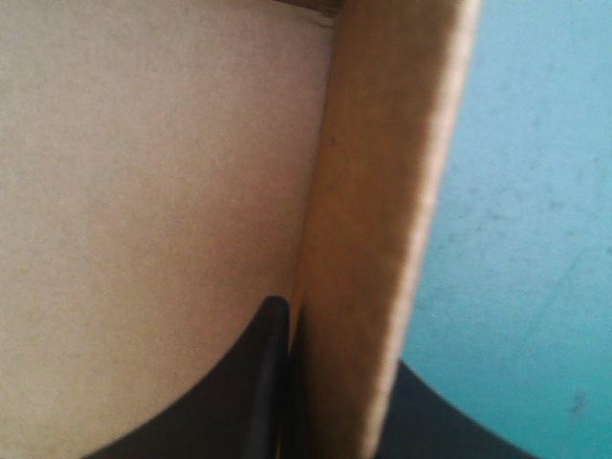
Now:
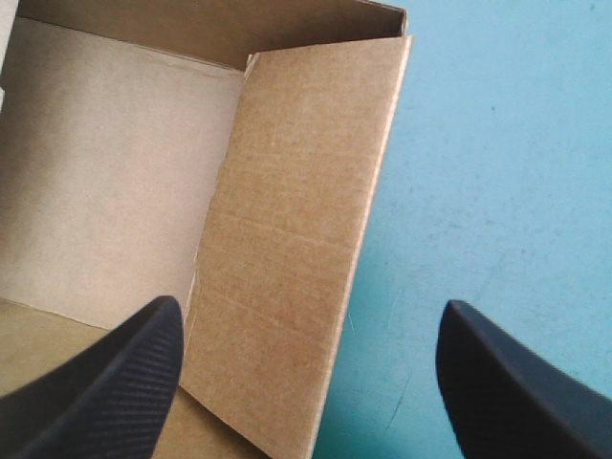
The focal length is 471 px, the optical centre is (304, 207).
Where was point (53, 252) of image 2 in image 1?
out of view
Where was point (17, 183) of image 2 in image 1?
out of view
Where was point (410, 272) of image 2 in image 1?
[418, 300]
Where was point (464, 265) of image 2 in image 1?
[509, 281]
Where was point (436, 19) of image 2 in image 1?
out of view
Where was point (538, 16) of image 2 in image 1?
out of view
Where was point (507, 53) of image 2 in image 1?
out of view
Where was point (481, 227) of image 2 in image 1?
[540, 214]
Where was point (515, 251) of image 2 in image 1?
[597, 250]
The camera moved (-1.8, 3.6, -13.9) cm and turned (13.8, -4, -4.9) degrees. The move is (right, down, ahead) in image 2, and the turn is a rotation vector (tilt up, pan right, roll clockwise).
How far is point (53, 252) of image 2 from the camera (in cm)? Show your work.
Match in image 1: out of view, so can't triangulate
Estimated depth ≈ 30.0 cm
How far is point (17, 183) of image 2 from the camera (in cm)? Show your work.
Match in image 1: out of view, so can't triangulate
Estimated depth ≈ 30.4 cm
